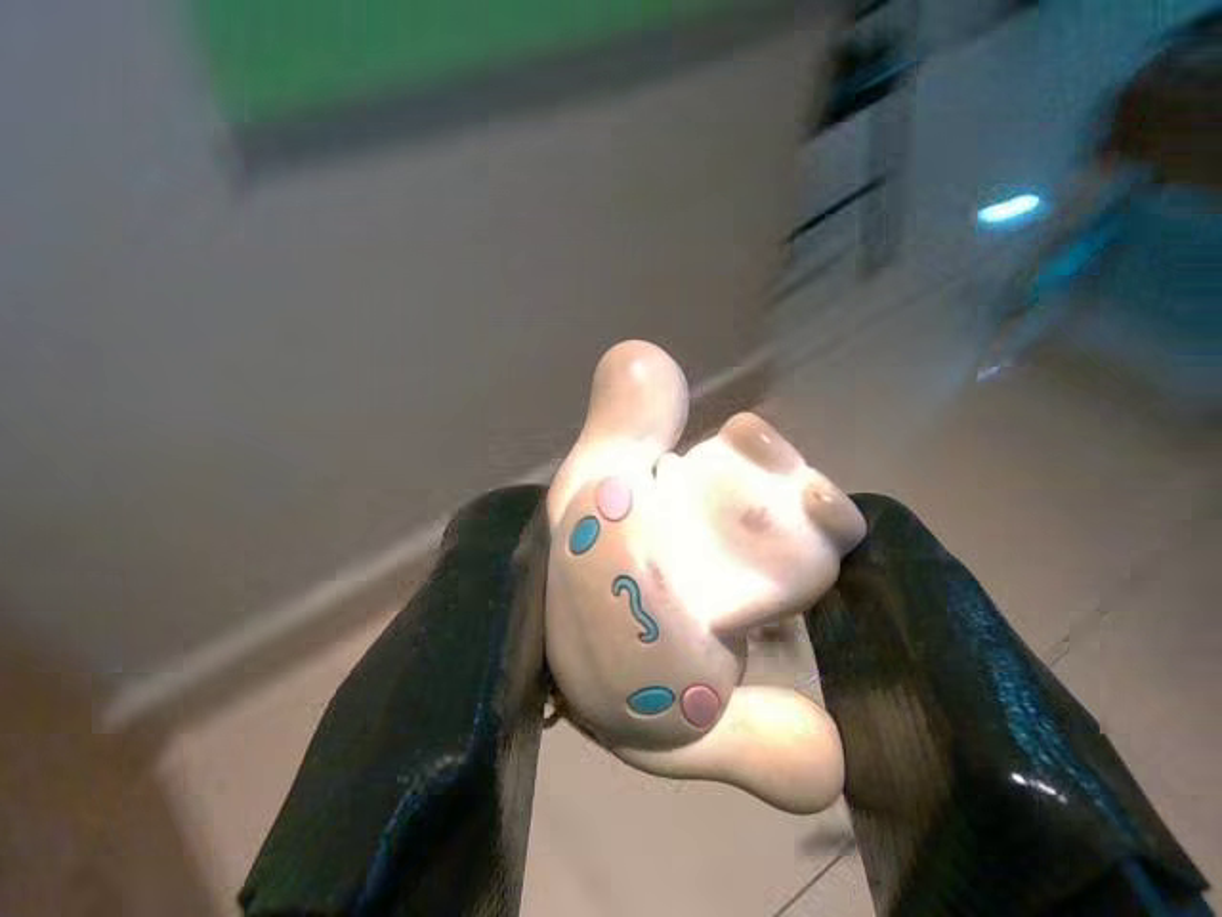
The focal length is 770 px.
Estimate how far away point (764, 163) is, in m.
0.832
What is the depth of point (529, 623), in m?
0.072
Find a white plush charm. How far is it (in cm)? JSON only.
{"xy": [680, 553], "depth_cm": 8.0}
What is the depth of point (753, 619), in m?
0.080
